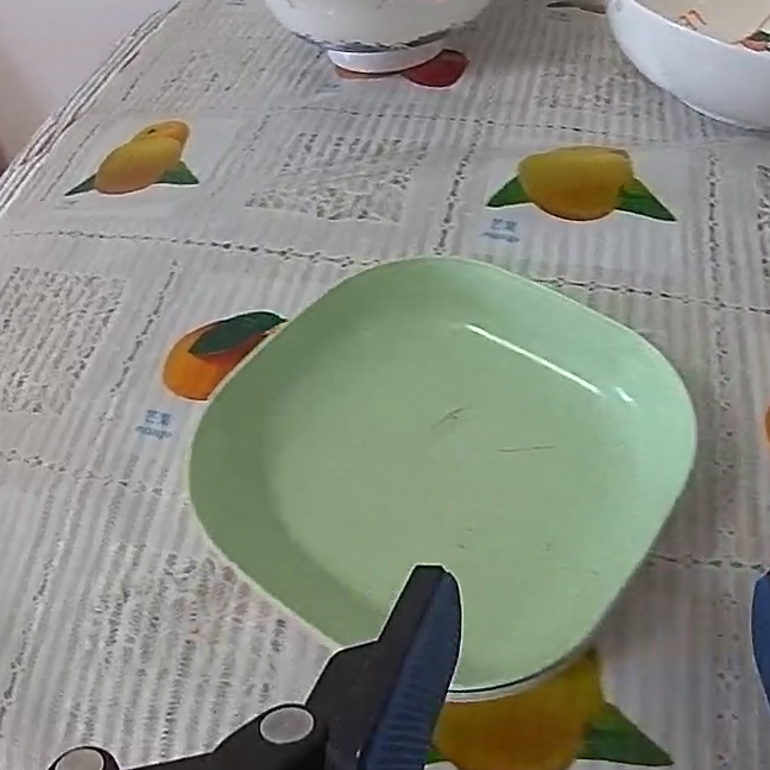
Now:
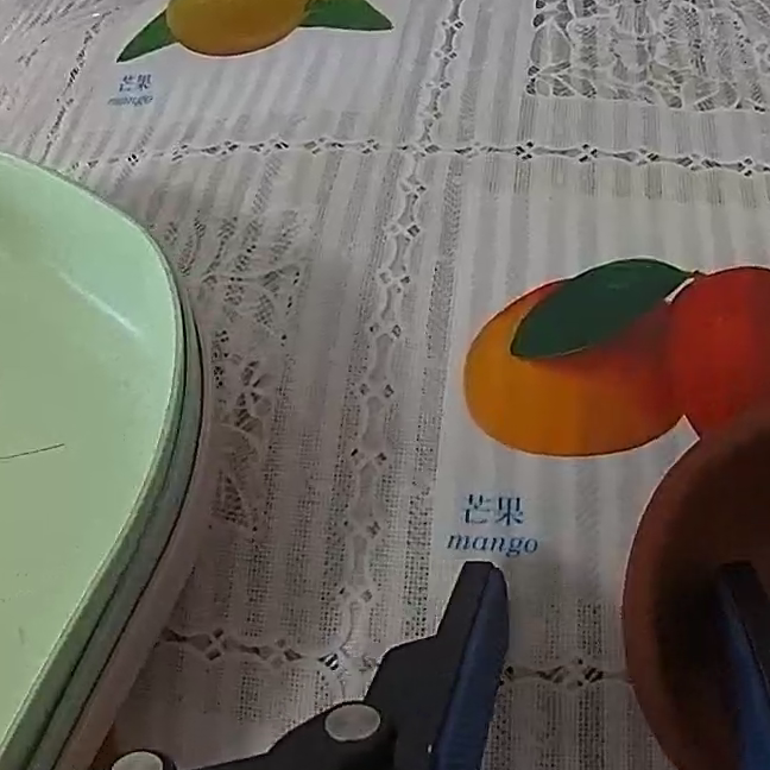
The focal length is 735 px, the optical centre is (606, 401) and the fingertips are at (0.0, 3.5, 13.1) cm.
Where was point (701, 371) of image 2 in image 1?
out of view
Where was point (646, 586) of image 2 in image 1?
out of view
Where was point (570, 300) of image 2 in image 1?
out of view
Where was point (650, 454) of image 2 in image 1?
out of view
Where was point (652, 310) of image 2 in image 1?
out of view
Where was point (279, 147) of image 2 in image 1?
[629, 291]
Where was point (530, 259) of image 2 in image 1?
out of view
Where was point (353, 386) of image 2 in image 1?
[711, 432]
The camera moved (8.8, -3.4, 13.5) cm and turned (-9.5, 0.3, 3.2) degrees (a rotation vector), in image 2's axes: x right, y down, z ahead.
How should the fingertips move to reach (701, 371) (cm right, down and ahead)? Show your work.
In image 1: out of view, so can't triangulate
Depth ≈ 15.0 cm
Right of the camera = (x - centre x) · depth / focal length = (701 - 606) · 15.0 / 735 = 1.9 cm
Down from the camera = (y - centre y) · depth / focal length = (371 - 401) · 15.0 / 735 = -0.6 cm
From the fingertips = (right, down, depth) - fingertips = (1.9, -0.6, 15.0) - (0.0, 3.5, 13.1) = (1.9, -4.1, 1.9) cm
Between the fingers? no
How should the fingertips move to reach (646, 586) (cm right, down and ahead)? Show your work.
In image 1: out of view, so can't triangulate
Depth ≈ 10.0 cm
Right of the camera = (x - centre x) · depth / focal length = (646 - 606) · 10.0 / 735 = 0.5 cm
Down from the camera = (y - centre y) · depth / focal length = (586 - 401) · 10.0 / 735 = 2.5 cm
From the fingertips = (right, down, depth) - fingertips = (0.5, 2.5, 10.0) - (0.0, 3.5, 13.1) = (0.5, -1.0, -3.1) cm
Between the fingers? maybe
